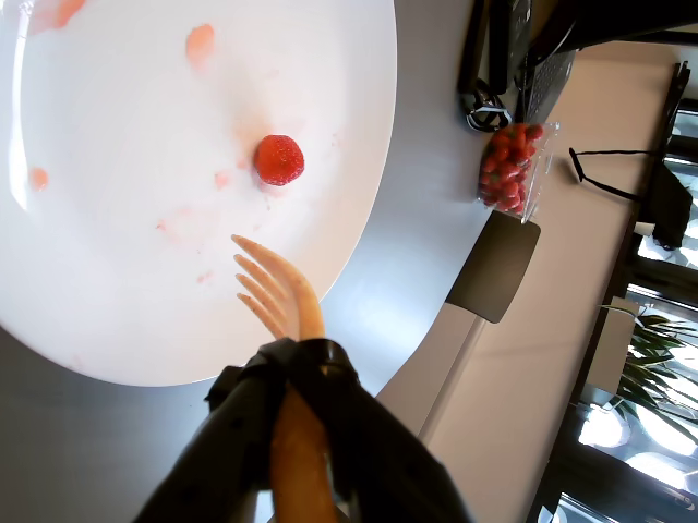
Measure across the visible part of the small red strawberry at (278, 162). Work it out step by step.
Real span ~ 2.7 cm
Edges: (278, 135), (278, 185)
Span in the image = 185 - 135 = 50 px
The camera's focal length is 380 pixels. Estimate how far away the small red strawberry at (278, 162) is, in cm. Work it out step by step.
Distance = focal length * real span / span in the image = 380 * 2.7 / 50 = 20.5 cm
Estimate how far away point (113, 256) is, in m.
0.163
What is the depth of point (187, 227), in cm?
18.8
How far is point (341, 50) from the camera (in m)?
0.227
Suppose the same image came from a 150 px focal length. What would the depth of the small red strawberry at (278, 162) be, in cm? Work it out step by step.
Distance = focal length * real span / span in the image = 150 * 2.7 / 50 = 8.1 cm
